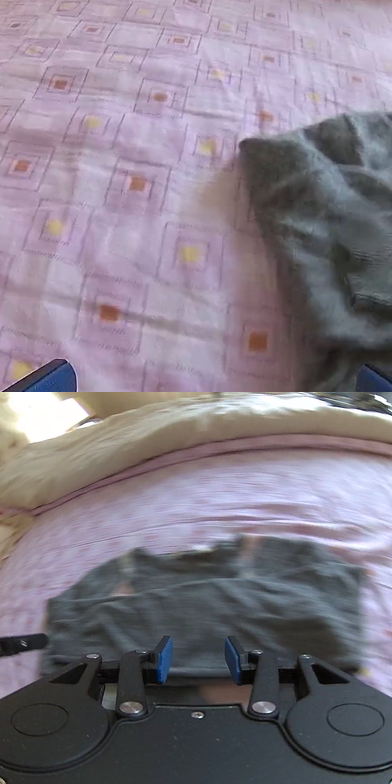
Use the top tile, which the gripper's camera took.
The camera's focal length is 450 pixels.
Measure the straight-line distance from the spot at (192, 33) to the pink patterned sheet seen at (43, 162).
7.7 inches.
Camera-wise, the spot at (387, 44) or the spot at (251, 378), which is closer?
The spot at (251, 378).
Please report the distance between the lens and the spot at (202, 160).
11.9 inches.
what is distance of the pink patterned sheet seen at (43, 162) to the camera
11.5 inches.
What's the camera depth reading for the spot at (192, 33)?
15.8 inches.
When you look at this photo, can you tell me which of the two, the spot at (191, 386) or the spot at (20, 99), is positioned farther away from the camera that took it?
The spot at (20, 99).
